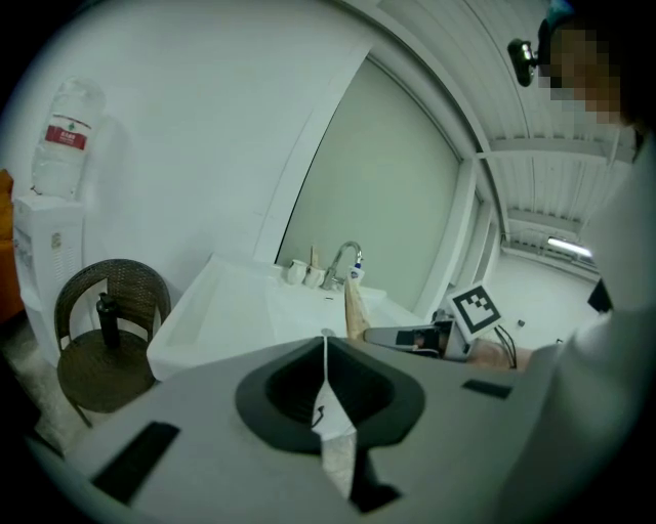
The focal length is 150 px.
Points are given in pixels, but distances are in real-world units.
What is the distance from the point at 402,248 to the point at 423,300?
2.465 feet

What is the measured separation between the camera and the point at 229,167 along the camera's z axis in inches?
18.85

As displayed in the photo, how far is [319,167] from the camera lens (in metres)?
0.750

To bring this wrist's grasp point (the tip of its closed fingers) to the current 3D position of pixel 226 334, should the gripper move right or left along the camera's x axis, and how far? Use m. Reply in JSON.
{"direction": "left", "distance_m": 0.201}

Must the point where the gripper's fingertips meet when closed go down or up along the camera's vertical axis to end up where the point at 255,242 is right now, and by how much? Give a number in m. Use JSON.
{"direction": "up", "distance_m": 0.137}

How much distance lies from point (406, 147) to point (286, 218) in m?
1.090

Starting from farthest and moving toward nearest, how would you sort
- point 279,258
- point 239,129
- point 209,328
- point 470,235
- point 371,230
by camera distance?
point 470,235, point 371,230, point 279,258, point 239,129, point 209,328

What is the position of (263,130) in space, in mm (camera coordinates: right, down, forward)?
(-255, -532, 484)

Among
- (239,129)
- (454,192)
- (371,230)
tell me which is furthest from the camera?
(454,192)

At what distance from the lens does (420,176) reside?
1082 millimetres

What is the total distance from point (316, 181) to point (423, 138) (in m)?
1.136

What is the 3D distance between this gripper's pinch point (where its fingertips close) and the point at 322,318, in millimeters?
609

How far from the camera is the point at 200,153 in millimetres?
413

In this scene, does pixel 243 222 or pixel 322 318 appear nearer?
pixel 243 222

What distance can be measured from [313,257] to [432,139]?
5.162 feet

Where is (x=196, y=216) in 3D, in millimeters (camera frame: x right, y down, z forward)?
(-505, -178, 478)

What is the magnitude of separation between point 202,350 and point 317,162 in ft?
2.893

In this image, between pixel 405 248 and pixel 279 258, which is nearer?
pixel 279 258

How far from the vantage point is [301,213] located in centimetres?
78.4

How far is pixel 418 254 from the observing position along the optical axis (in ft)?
4.309

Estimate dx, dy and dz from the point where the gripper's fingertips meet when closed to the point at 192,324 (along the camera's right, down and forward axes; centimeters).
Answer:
(-24.9, 5.9, 10.3)

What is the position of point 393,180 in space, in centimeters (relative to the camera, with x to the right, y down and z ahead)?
(46.4, -58.0, 97.2)

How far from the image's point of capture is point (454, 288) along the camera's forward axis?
194.9cm

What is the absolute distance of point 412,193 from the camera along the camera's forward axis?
3.568 ft

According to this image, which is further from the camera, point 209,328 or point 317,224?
point 317,224

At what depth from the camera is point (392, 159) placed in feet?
3.020

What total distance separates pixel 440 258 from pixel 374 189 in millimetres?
1124
